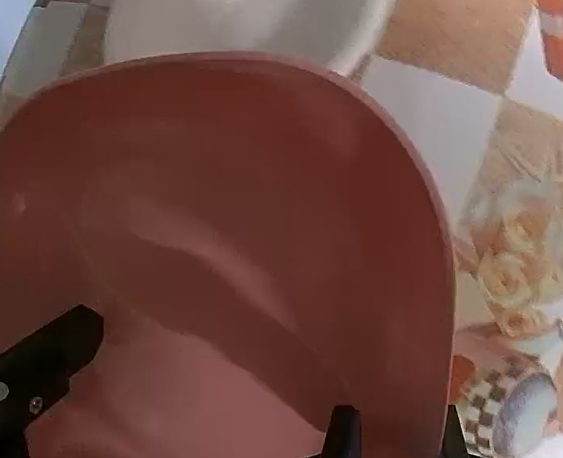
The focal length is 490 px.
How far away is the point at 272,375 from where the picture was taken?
0.14m

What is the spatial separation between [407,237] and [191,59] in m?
0.06

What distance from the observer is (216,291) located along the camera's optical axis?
14.1cm

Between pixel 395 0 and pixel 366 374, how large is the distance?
0.18m

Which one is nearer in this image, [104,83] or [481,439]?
[104,83]

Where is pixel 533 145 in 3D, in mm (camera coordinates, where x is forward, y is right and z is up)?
(191, 105, 39)

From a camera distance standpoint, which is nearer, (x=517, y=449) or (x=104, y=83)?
(x=104, y=83)

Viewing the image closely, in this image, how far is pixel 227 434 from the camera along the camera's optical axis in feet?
0.48

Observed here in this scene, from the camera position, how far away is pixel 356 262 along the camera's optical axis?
121 mm

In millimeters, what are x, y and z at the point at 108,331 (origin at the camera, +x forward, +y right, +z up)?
(155, -58, -32)

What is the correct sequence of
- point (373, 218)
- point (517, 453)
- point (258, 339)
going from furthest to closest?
1. point (517, 453)
2. point (258, 339)
3. point (373, 218)

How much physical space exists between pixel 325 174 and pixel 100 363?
0.10 meters

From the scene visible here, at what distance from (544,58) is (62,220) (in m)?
0.20

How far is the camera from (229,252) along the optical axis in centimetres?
13.7

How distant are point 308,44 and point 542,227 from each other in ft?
0.45

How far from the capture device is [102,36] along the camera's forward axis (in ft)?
0.89

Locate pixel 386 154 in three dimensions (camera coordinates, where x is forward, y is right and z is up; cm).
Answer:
(9.9, 2.1, 1.5)

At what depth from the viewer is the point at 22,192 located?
14.2cm

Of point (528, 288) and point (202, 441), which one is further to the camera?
point (528, 288)

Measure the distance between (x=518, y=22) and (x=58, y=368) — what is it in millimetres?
226

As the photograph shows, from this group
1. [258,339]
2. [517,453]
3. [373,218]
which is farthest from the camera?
[517,453]

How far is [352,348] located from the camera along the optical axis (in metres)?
0.13

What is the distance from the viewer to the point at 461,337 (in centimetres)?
19.7
